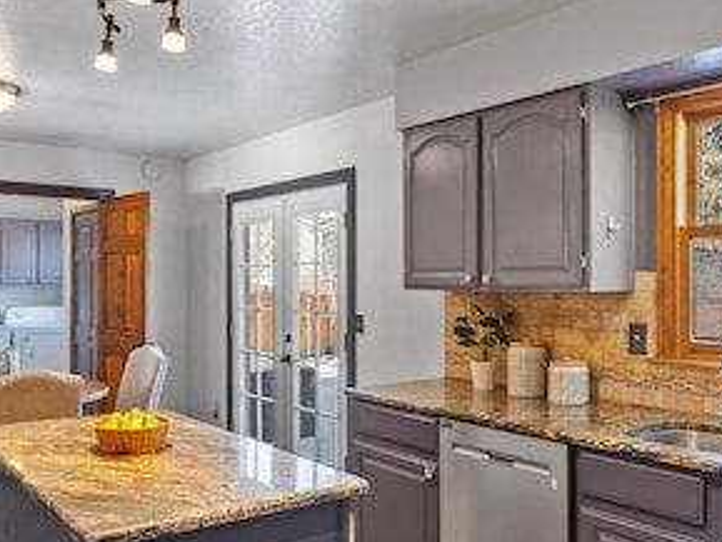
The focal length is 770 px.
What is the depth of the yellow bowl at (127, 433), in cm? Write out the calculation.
Edge pixels: (94, 432), (168, 432)
Actual size ≈ 20.5 cm
Size in pixels = 168 - 94 = 74 px
Depth = focal length · actual size / size in pixels = 770 · 20.5 / 74 = 213.3 cm
